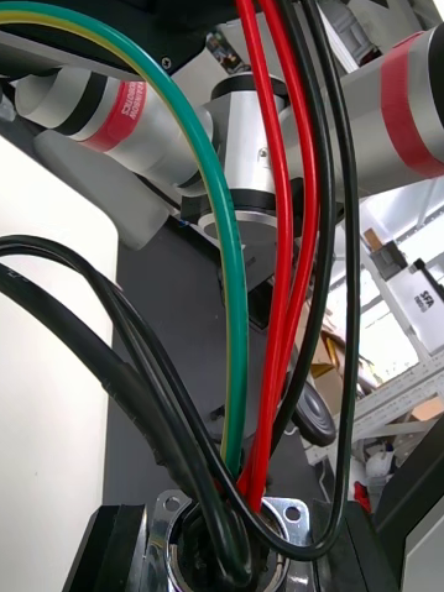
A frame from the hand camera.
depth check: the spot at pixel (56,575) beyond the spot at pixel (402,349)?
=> no
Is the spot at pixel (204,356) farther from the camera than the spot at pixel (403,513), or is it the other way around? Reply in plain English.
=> The spot at pixel (204,356), by depth.
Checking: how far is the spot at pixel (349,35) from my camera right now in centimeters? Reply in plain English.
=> Depth: 255.3 cm.
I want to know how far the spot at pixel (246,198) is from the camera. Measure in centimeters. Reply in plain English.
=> I'd say 39.4 cm.
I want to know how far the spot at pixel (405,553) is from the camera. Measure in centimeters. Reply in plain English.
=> 15.4 cm from the camera.
